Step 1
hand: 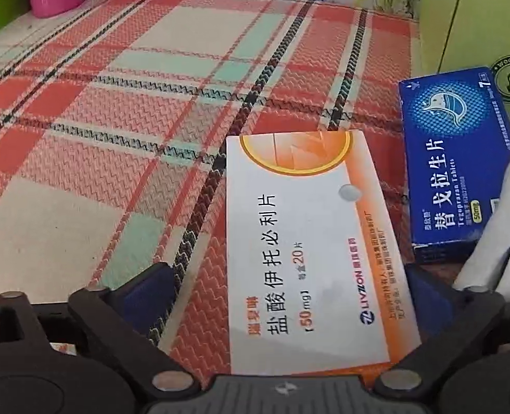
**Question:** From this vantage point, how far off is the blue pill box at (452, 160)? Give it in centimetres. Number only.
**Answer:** 15.8

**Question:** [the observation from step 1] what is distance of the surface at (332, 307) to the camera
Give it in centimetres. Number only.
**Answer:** 12.5

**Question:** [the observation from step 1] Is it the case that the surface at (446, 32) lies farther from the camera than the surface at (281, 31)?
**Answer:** No

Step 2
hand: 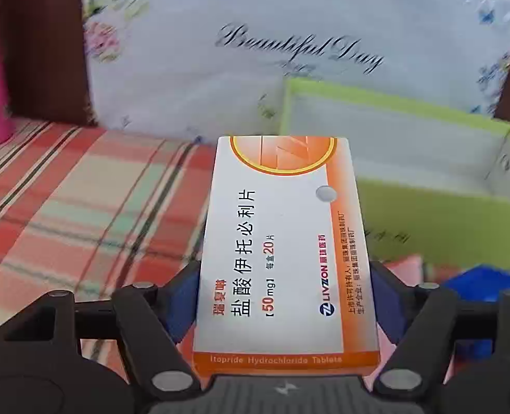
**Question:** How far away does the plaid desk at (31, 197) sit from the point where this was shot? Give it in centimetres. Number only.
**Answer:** 34.6

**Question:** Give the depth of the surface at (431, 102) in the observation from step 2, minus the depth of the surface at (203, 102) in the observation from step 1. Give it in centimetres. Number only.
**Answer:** 16.9

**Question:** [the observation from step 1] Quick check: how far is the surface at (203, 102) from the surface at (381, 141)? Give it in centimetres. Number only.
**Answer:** 10.4

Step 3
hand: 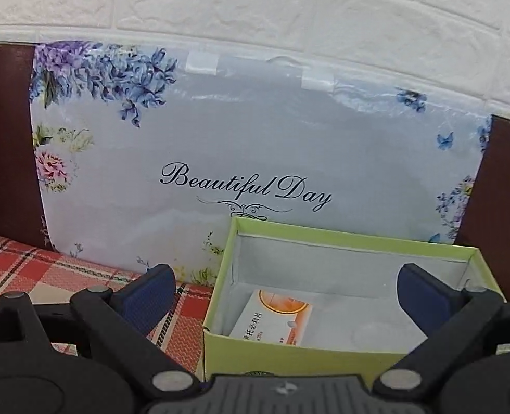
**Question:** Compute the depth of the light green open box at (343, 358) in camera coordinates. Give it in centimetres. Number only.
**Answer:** 26.5

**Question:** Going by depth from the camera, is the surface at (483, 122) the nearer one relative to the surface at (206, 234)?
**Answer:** Yes

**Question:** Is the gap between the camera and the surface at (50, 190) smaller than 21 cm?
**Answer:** No

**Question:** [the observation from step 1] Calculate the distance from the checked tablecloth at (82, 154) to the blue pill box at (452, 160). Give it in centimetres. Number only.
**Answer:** 19.0

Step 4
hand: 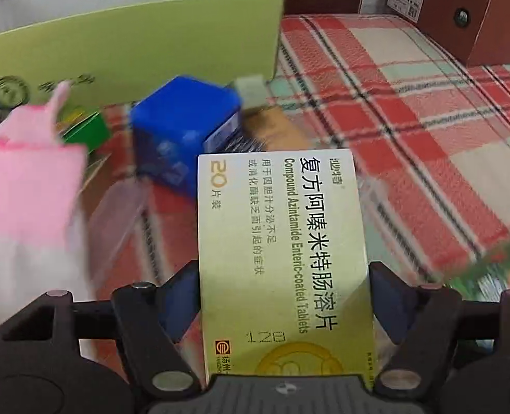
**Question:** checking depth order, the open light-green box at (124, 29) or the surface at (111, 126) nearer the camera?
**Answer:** open light-green box at (124, 29)

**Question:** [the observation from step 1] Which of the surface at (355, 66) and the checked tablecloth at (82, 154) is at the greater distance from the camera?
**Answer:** surface at (355, 66)

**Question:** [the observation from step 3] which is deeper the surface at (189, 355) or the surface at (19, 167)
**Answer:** surface at (19, 167)

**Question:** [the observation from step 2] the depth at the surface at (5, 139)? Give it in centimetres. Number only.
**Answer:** 42.1

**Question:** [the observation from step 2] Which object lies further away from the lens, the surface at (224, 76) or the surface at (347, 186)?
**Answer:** surface at (224, 76)

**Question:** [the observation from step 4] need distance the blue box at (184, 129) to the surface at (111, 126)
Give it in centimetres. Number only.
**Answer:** 10.9

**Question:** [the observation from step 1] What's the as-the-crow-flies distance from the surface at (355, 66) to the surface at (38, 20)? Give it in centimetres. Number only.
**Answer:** 31.6

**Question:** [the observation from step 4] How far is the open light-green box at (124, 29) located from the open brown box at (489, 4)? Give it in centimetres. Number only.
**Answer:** 36.8

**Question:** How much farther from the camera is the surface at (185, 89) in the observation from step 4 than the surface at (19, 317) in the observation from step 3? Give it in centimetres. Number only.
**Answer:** 16.0

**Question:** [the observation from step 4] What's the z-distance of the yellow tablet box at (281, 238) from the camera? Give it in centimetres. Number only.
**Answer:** 13.9

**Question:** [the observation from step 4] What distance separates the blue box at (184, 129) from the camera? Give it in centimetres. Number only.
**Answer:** 21.4

